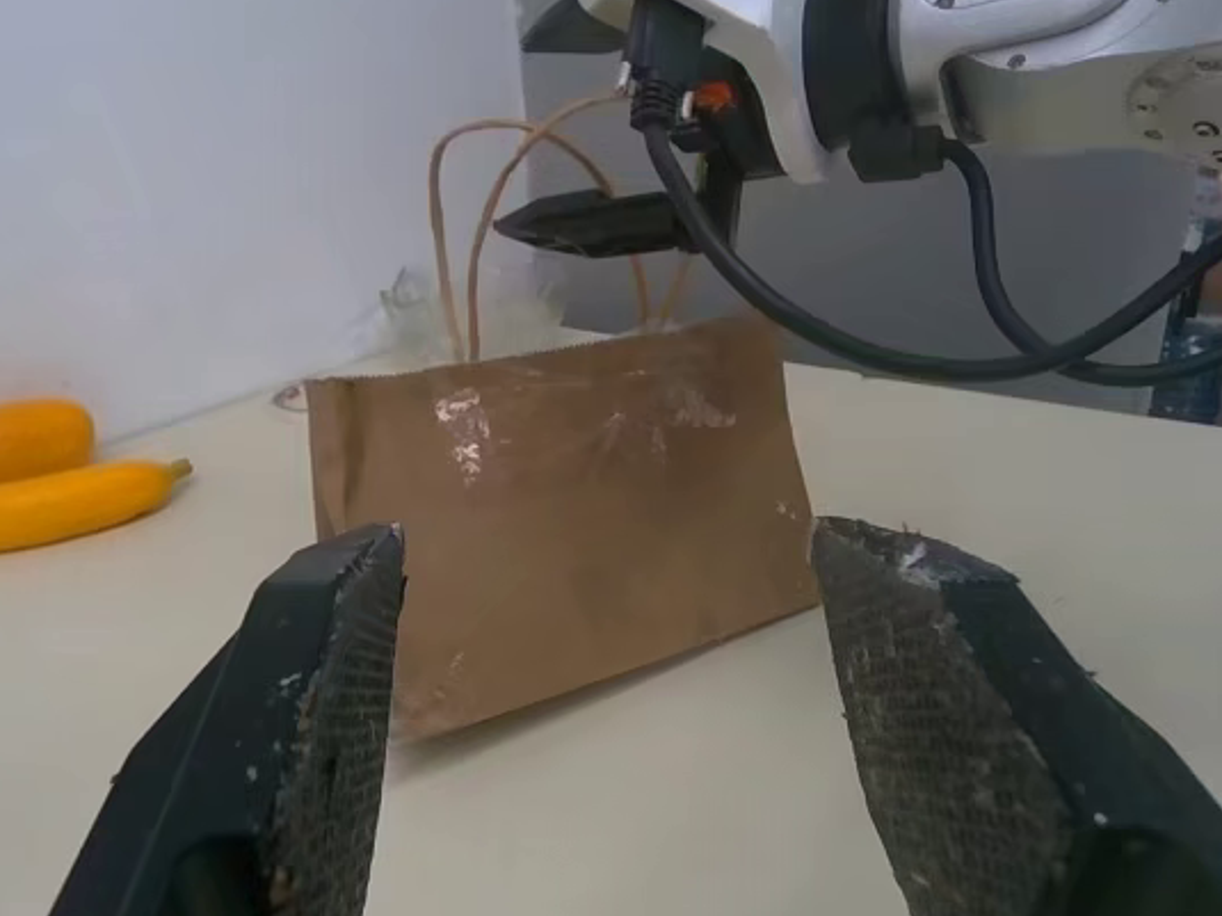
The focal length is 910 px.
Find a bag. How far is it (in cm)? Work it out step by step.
Pixel: (574, 512)
Endpoints: (530, 353), (596, 682)
Span in pixels = sqrt((596 - 530)**2 + (682 - 353)**2) = 336 px
True span ~ 12.1 cm
Distance from the camera = focal length * true span / span in pixels = 910 * 12.1 / 336 = 32.8 cm
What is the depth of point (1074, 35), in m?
0.215
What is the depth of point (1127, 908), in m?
0.061
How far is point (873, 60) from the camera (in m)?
0.235
